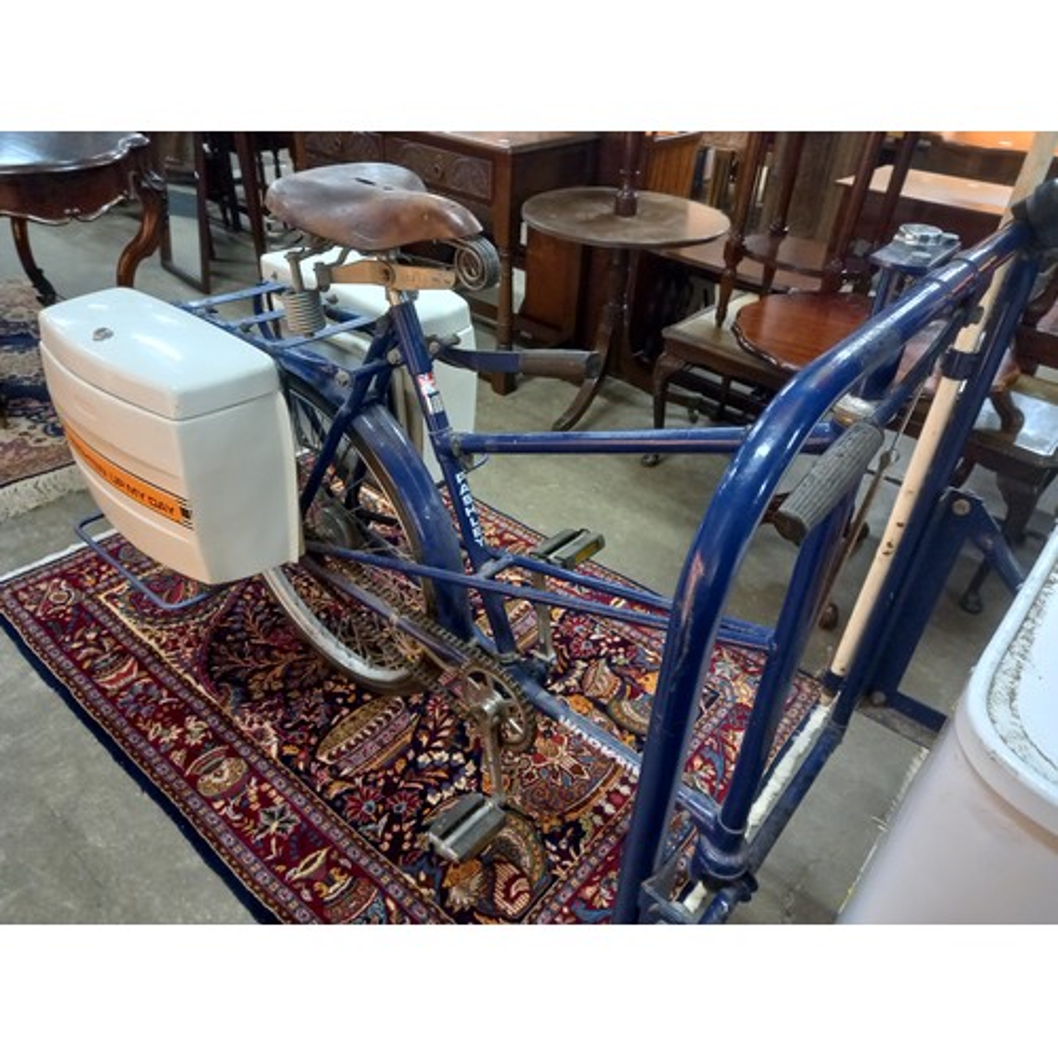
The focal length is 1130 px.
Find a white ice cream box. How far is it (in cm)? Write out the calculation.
Location: (174, 432)
Edge pixels: (77, 299), (274, 566)
Size in pixels = √((274 - 77)² + (566 - 299)²) = 332 px
Real size ≈ 49.7 cm
Distance from the camera = focal length × real size / size in pixels = 1130 × 49.7 / 332 = 169.2 cm
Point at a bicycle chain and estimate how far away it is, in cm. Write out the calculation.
Location: (445, 667)
Edge pixels: (345, 570), (534, 735)
Size in pixels = √((534 - 345)² + (735 - 570)²) = 251 px
Real size ≈ 39.0 cm
Distance from the camera = focal length × real size / size in pixels = 1130 × 39.0 / 251 = 175.6 cm
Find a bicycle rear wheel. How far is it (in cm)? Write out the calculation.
Location: (371, 523)
Edge pixels: (320, 394), (384, 692)
Size in pixels = √((384 - 320)² + (692 - 394)²) = 305 px
Real size ≈ 51.9 cm
Distance from the camera = focal length × real size / size in pixels = 1130 × 51.9 / 305 = 192.3 cm
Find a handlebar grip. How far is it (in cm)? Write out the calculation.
Location: (828, 481)
Edge pixels: (781, 536), (877, 426)
Size in pixels = √((877 - 781)² + (536 - 426)²) = 146 px
Real size ≈ 13.5 cm
Distance from the camera = focal length × real size / size in pixels = 1130 × 13.5 / 146 = 104.5 cm
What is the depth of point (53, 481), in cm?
250.7
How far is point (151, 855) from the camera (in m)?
1.741
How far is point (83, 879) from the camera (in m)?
1.707
